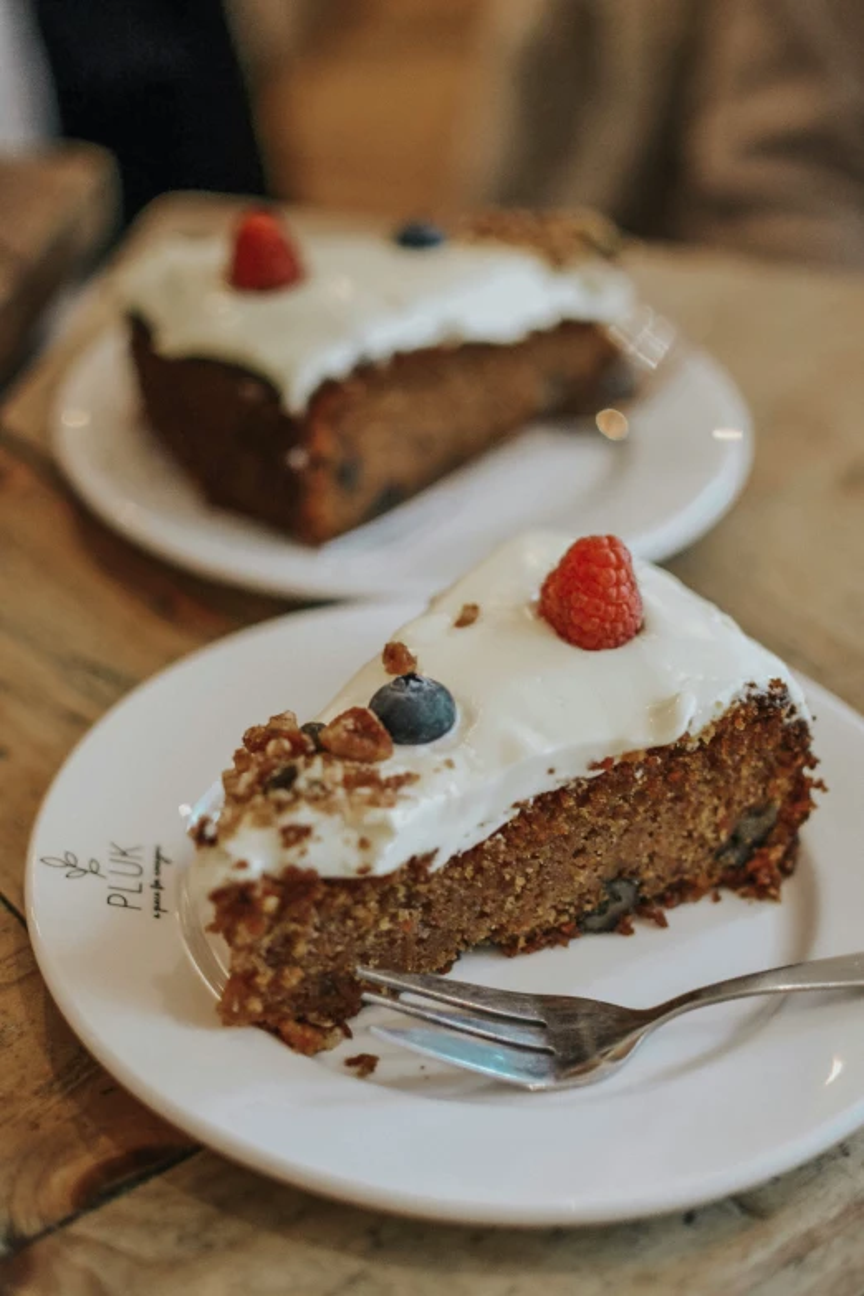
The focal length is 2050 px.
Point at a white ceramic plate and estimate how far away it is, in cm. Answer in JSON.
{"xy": [436, 520], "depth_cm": 53.1}
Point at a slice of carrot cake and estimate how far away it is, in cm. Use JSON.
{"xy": [507, 787], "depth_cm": 38.2}
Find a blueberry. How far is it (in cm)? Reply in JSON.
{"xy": [414, 709], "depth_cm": 37.9}
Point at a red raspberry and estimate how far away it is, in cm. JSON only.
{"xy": [593, 595], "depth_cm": 39.7}
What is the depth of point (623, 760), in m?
0.390
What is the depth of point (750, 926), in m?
0.399
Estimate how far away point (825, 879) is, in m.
0.401
